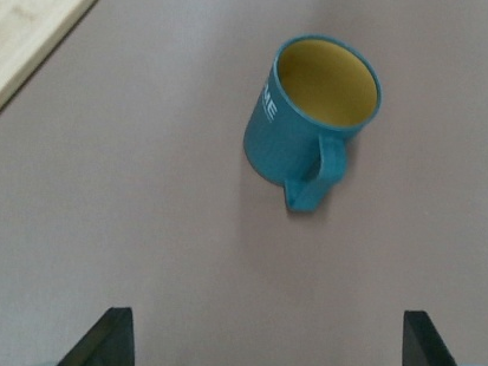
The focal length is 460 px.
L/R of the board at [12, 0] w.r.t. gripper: Left.
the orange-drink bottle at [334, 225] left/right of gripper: No orange-drink bottle visible.
